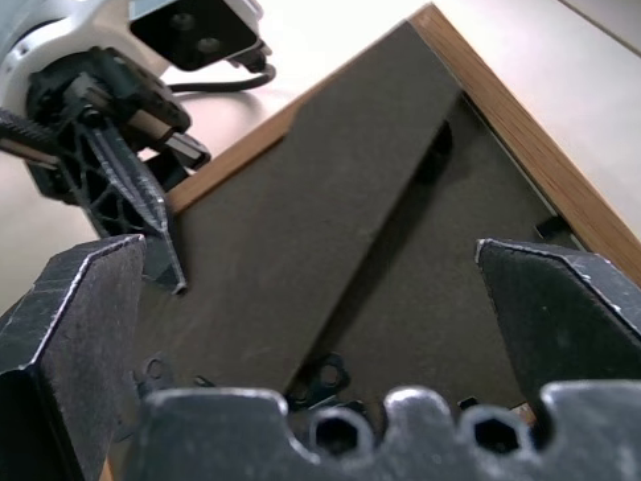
distant one of the spot at pixel 16,91, the spot at pixel 118,288: spot at pixel 16,91
